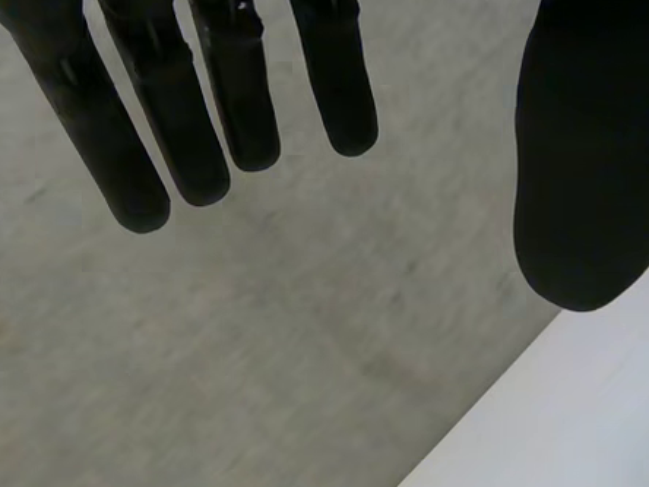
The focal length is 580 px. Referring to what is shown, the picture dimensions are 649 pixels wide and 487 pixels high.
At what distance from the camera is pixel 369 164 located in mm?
688

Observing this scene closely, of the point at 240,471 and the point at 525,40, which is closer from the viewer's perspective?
the point at 240,471

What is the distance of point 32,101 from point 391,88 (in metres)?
0.409

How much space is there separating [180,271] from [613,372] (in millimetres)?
433

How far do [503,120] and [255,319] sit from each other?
0.405 m

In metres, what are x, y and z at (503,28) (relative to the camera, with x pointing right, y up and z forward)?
(0.237, 0.285, 0.766)

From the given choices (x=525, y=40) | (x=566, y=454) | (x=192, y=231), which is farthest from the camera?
(x=525, y=40)

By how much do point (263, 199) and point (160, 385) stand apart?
0.230 m

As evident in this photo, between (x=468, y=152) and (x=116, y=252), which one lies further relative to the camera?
(x=468, y=152)

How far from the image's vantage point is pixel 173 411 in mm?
590

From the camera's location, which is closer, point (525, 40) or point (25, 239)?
point (25, 239)

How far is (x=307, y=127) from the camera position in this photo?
2.225 feet

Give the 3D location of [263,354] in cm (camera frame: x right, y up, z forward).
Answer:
(-6.6, -12.1, 62.2)

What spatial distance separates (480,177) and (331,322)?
0.264 m

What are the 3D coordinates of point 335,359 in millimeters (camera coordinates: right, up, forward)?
(12, -129, 639)

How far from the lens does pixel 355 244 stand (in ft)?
2.189

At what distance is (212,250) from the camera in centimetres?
62.8

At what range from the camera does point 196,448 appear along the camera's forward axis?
23.19 inches

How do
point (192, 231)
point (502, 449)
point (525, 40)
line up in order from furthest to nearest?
point (525, 40), point (192, 231), point (502, 449)

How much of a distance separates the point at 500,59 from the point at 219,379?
537 mm

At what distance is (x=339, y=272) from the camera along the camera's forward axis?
2.156 feet

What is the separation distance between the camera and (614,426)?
436mm

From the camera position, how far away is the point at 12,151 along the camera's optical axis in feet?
1.959
